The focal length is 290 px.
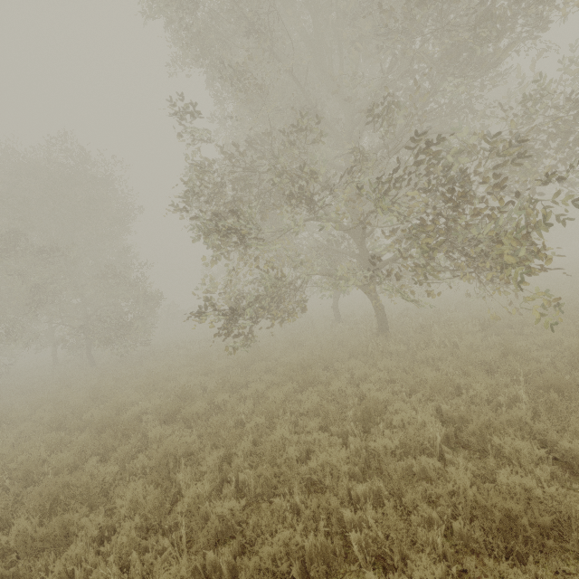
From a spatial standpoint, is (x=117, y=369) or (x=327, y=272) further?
(x=117, y=369)

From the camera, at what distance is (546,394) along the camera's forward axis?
4.85 meters

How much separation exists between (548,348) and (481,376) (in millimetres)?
3353

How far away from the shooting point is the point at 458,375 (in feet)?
22.5

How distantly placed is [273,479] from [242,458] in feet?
3.52

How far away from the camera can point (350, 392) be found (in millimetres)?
7176

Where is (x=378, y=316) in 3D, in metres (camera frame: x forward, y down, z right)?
(11.55, 1.06, 3.55)

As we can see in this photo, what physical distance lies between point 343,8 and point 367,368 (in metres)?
11.1

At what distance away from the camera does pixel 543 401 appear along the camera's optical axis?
4.92 metres

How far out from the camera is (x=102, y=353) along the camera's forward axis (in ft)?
79.6

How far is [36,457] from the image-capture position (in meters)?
6.81

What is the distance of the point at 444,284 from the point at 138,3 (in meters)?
26.2

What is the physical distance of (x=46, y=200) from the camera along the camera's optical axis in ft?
54.9

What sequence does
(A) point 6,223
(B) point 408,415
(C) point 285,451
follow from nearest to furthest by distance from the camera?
(C) point 285,451, (B) point 408,415, (A) point 6,223

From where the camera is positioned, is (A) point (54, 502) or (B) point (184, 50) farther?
(B) point (184, 50)

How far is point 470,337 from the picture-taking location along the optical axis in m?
8.91

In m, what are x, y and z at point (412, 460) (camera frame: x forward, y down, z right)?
(4.57, 2.69, 1.94)

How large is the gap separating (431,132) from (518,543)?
419 inches

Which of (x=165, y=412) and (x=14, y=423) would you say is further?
(x=14, y=423)

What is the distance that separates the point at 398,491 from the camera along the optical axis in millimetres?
4008

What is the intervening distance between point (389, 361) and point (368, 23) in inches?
411

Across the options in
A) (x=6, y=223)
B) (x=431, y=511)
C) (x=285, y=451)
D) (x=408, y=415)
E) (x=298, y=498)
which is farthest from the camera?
(x=6, y=223)

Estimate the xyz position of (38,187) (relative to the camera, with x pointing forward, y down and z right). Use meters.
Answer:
(17.83, -6.27, -15.46)
